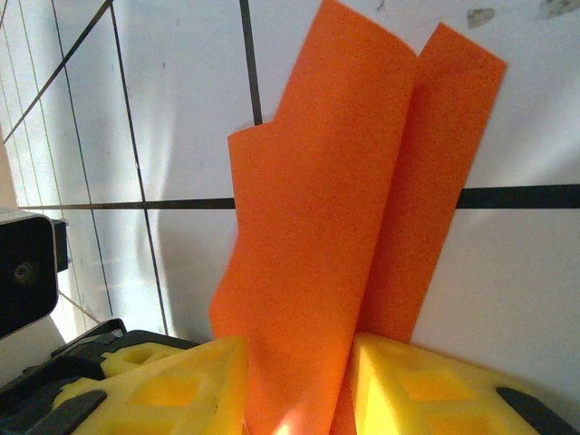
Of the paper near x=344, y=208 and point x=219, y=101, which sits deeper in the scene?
Point x=219, y=101
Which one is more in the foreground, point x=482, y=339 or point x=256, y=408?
Point x=482, y=339
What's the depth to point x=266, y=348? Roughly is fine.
121 mm
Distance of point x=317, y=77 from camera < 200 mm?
Yep
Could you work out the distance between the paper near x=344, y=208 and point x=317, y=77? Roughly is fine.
33 mm
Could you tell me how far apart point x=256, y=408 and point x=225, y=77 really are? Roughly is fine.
113 mm
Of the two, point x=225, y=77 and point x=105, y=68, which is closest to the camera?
Point x=225, y=77
